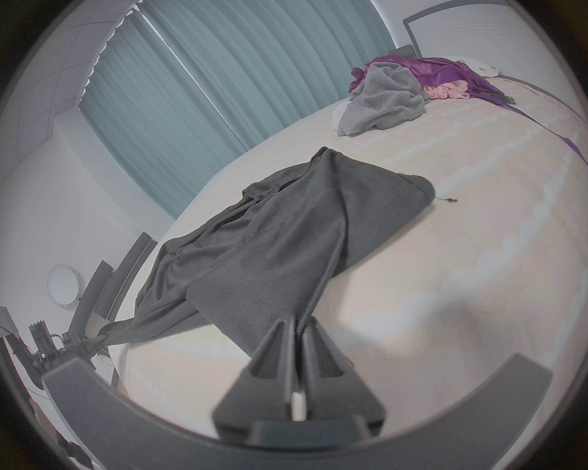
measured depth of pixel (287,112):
117.0 cm
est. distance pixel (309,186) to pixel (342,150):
15.2 cm
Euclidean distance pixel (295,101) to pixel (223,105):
64.1 cm
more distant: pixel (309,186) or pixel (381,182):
pixel (309,186)
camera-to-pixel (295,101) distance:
110.2 cm
